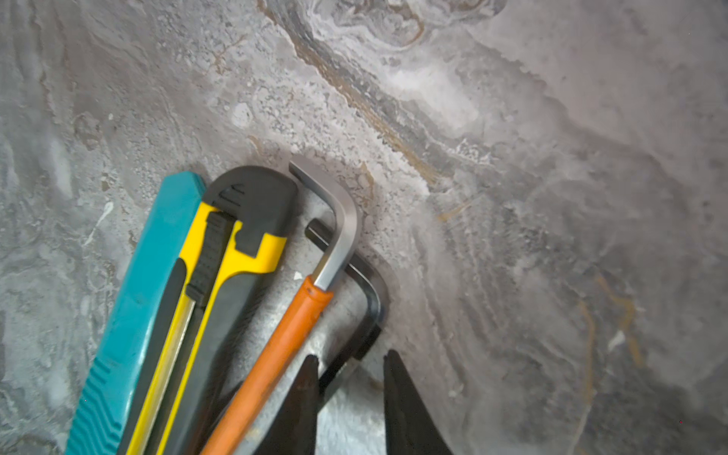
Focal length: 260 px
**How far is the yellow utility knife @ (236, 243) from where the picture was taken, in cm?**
9.4 cm

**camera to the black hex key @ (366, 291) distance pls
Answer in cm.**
9.7 cm

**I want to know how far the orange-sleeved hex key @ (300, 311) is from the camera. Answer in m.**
0.091 m

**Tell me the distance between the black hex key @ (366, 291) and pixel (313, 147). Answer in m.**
0.059 m

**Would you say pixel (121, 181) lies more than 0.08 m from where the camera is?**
Yes

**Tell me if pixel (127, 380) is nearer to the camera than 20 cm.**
Yes

